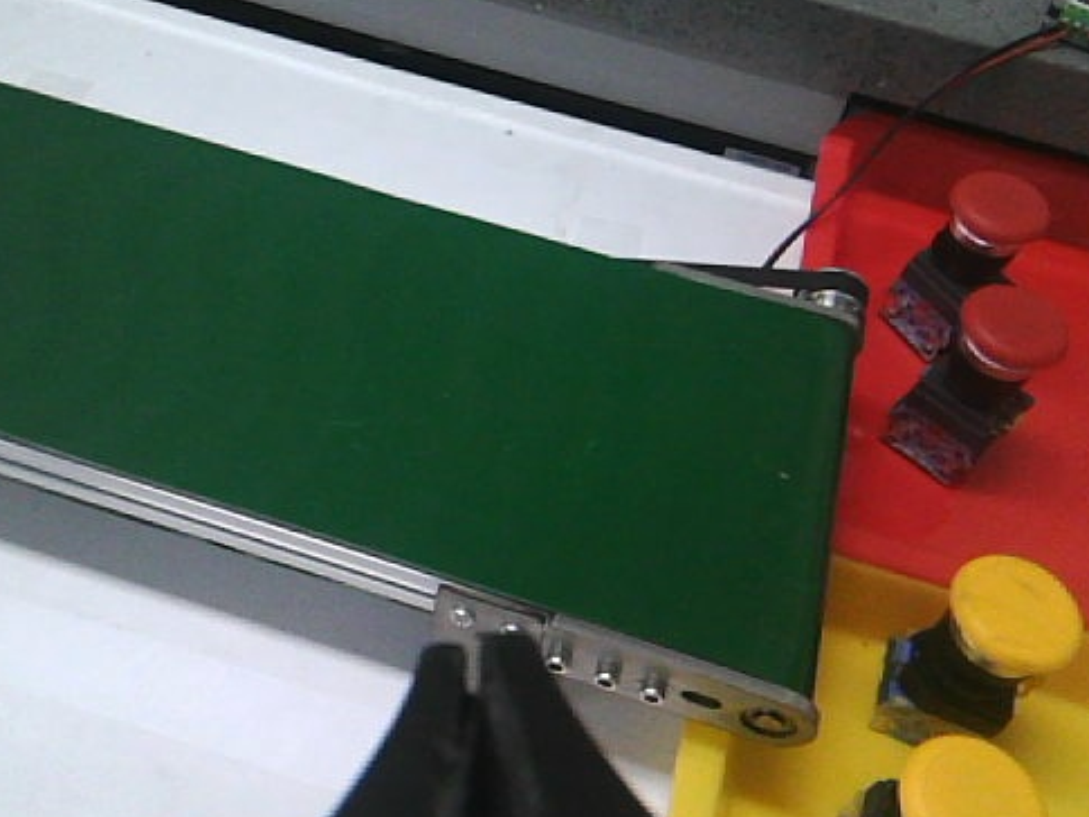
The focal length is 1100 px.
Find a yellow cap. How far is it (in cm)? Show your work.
Pixel: (973, 809)
Endpoints: (901, 810), (1045, 810)
Apparent size = 1045 − 901 = 144 px
True size ≈ 3.7 cm
Depth = focal length × true size / apparent size = 1100 × 3.7 / 144 = 28.3 cm
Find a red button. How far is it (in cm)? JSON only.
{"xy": [1002, 209], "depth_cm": 42.8}
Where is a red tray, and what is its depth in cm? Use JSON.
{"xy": [1087, 490], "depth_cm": 44.5}
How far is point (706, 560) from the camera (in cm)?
33.3
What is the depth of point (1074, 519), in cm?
43.6
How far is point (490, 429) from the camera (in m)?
0.35
